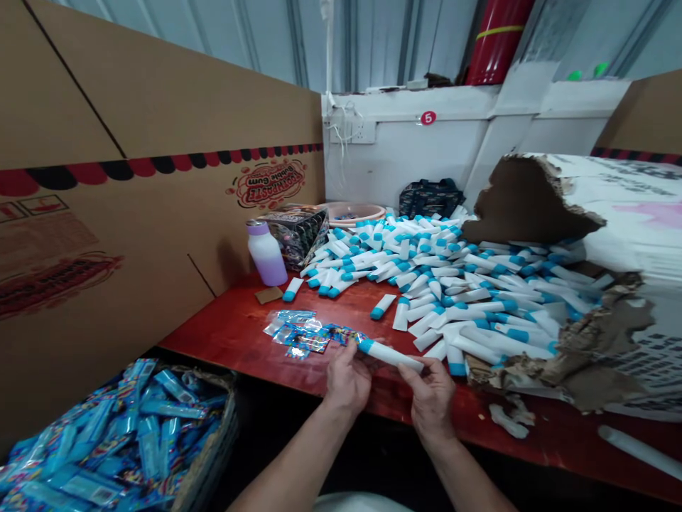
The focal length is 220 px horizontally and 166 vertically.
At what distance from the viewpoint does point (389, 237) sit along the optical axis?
72.3cm

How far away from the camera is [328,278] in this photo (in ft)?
2.070

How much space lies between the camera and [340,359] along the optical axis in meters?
0.332

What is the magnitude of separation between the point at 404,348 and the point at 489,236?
1.729 feet

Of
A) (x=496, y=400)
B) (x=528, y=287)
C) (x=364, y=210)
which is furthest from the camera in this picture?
(x=364, y=210)

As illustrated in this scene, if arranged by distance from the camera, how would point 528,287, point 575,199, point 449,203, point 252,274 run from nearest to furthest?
point 575,199 < point 528,287 < point 252,274 < point 449,203

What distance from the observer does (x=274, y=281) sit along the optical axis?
2.091 feet

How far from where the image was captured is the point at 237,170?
0.558m

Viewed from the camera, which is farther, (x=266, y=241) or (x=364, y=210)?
(x=364, y=210)

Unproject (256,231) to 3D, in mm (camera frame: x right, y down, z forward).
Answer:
(-195, -76, 530)

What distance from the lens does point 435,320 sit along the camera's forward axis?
481 mm

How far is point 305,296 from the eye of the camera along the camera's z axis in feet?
1.985

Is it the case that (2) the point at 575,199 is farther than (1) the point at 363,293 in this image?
No

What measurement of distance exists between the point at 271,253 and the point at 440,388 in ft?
1.607

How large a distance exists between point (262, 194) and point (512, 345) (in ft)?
2.434

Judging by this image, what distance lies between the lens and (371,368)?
14.47 inches

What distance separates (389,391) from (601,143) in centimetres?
102.9

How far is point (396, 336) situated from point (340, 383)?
20.8 cm

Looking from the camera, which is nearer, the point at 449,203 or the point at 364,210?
the point at 449,203

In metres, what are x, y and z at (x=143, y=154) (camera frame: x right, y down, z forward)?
(-0.308, -0.210, 0.370)

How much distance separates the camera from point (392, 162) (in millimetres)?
885

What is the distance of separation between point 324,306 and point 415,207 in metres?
0.582

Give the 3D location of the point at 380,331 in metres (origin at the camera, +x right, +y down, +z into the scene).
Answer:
(0.086, 0.222, 0.491)
